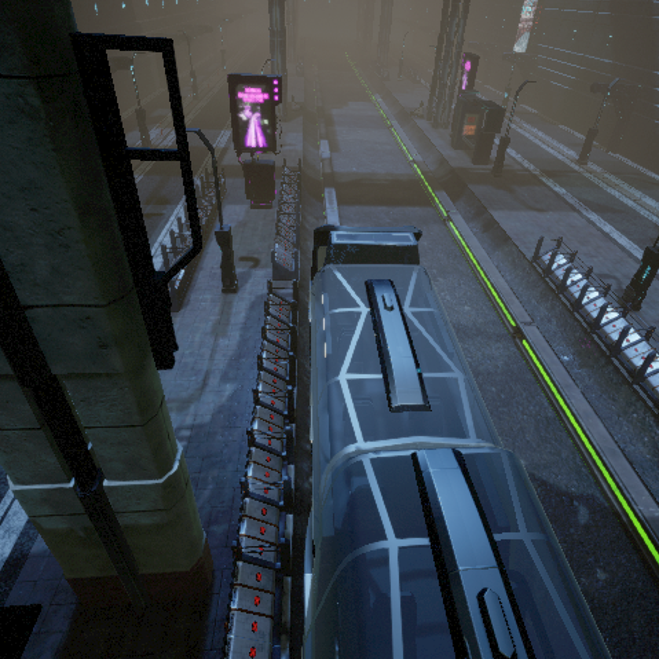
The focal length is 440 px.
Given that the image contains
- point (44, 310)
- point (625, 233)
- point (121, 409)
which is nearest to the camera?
point (44, 310)

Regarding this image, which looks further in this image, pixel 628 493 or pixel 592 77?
pixel 592 77

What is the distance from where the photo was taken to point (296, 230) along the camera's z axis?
1807 centimetres

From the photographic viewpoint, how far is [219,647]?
8.03m

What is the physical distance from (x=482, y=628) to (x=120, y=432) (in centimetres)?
439

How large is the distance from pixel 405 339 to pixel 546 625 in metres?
6.88

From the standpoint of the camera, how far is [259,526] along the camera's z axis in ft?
29.6

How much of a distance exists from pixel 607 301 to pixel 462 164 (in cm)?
1721

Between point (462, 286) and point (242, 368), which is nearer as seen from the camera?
point (242, 368)

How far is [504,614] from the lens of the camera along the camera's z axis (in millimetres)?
3657

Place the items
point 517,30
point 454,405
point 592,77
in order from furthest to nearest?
point 517,30 → point 592,77 → point 454,405

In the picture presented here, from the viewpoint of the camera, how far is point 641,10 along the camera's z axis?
29014 mm

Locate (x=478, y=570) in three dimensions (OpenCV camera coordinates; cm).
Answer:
(132, 208, 398)

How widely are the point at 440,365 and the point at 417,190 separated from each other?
21.6 m

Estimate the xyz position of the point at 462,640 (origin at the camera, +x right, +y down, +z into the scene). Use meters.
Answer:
(1.07, 2.45, 3.67)

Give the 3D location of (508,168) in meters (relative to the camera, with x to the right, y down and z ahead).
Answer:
(12.22, -11.03, 28.50)

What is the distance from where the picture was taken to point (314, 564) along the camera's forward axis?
680 centimetres

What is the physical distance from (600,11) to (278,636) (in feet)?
155

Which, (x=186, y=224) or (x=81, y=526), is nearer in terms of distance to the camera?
(x=81, y=526)

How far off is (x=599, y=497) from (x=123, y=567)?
35.8 ft

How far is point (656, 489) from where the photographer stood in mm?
11305

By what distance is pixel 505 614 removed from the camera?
3.73 meters

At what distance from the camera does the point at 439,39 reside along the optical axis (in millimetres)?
33879
